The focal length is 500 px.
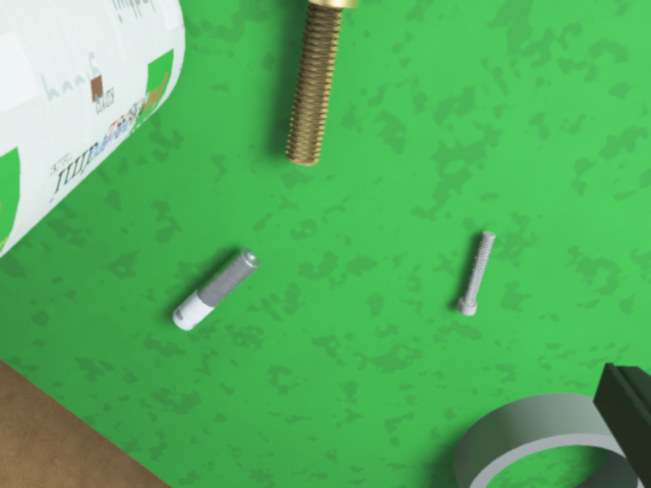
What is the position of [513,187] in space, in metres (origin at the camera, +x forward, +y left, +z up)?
(0.190, -0.071, 0.021)

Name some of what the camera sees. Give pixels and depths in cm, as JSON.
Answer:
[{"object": "battery", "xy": [217, 288], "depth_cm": 19.8}, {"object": "bolt", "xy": [314, 79], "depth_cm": 15.6}]

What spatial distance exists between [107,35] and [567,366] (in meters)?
0.23

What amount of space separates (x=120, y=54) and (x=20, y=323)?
16.2 centimetres

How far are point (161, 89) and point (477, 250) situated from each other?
0.427 feet

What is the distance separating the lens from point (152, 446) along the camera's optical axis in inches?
10.21

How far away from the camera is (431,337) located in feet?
0.74

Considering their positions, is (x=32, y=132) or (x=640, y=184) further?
(x=640, y=184)

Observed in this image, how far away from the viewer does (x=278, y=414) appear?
0.25m

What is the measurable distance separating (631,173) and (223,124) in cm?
15.2

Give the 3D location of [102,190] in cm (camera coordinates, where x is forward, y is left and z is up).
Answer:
(18.8, 8.4, 2.0)

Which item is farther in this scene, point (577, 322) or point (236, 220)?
point (577, 322)

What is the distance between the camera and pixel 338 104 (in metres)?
0.17

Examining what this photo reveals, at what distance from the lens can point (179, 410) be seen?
246mm

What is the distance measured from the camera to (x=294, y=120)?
164 millimetres

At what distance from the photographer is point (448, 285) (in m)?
0.21

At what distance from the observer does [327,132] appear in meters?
0.18
